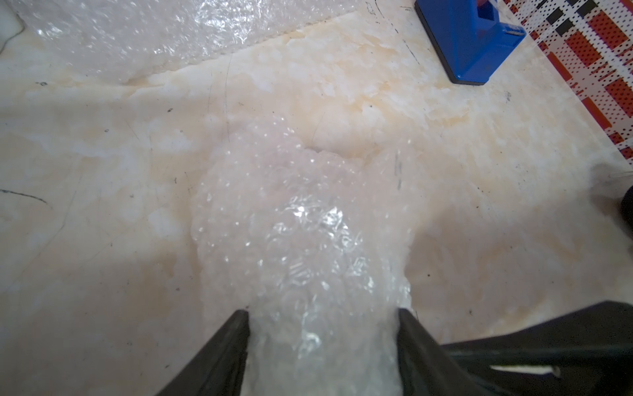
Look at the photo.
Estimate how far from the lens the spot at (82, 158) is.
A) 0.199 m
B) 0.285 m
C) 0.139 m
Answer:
C)
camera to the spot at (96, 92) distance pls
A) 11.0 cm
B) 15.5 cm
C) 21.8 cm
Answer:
B)
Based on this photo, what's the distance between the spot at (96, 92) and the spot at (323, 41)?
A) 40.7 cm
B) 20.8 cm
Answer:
B)
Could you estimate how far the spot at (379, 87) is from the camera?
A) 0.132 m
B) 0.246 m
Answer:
B)
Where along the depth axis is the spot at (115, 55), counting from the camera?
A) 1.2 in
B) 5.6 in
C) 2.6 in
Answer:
B)
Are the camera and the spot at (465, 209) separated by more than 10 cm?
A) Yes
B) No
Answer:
A)
